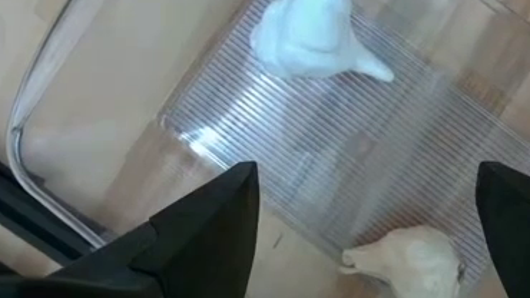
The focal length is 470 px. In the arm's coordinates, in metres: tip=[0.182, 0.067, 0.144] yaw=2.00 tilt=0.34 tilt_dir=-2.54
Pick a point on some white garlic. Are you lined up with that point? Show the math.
White garlic: at (411, 258)
Going straight down, the gripper lands at: (361, 135)
Error right in the picture ≈ 0.024 m
Error up in the picture ≈ -0.057 m
Picture right, in the arm's axes = (cos(yaw), sin(yaw)) = (cos(2.00), sin(2.00)) = (-0.416, 0.909)
Picture up, in the arm's axes = (-sin(yaw), cos(yaw)) = (-0.909, -0.416)
Move = error right · picture right + error up · picture up = 0.024 · (-0.416, 0.909) + (-0.057) · (-0.909, -0.416) = (0.042, 0.046) m
New position = tip + move = (0.182, 0.067) + (0.042, 0.046) = (0.224, 0.113) m
Length of the move = √(0.042² + 0.046²) = 0.062 m
Lined up (within 0.02 m)? 0.062 ≥ 0.02, so no
